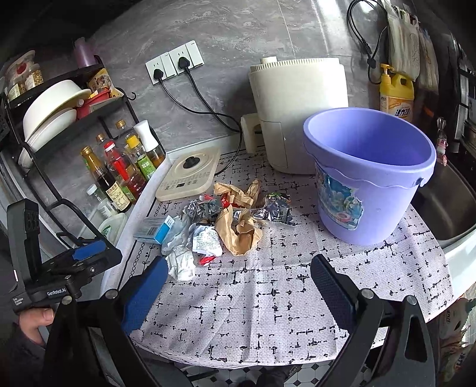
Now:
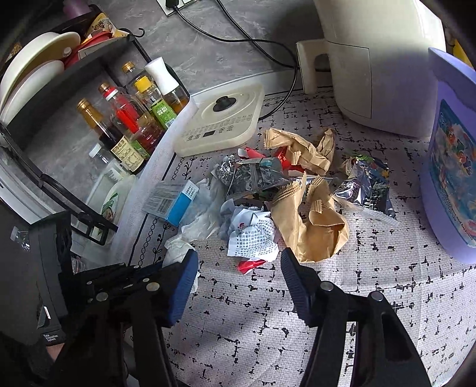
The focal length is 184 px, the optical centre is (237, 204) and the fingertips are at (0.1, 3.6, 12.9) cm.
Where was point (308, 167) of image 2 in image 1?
[240, 204]
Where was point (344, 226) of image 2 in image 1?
[254, 231]
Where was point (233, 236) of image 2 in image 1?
[194, 240]
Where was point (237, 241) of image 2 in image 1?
[196, 240]
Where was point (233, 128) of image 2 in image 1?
[197, 182]
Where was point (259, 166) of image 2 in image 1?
[209, 204]
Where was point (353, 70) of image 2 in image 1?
[272, 137]
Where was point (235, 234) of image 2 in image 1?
[195, 237]
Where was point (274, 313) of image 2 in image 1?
[222, 286]
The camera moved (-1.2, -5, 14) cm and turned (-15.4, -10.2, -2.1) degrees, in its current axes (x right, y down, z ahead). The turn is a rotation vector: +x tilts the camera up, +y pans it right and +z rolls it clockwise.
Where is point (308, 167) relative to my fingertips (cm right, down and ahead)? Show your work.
In image 1: (240, 204)
Lens distortion: too large to triangulate
Estimated depth ≈ 19.2 cm
Right of the camera ≈ 7.9 cm
Down from the camera ≈ -4.1 cm
Offset = (right, down, depth) - fingertips = (7.9, -4.1, 19.2) - (0.1, 3.6, 12.9) = (7.8, -7.7, 6.3) cm
Between the fingers? no
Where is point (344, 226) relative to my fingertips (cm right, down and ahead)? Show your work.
In image 1: (254, 231)
Lens distortion: too large to triangulate
Estimated depth ≈ 13.3 cm
Right of the camera ≈ 8.8 cm
Down from the camera ≈ 1.9 cm
Offset = (right, down, depth) - fingertips = (8.8, 1.9, 13.3) - (0.1, 3.6, 12.9) = (8.7, -1.7, 0.4) cm
Between the fingers? no
